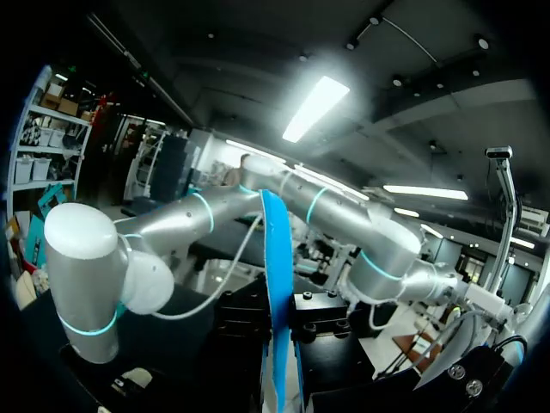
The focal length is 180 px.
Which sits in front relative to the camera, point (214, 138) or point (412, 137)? point (412, 137)
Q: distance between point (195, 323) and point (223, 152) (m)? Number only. 5.15
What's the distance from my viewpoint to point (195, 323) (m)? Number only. 0.52
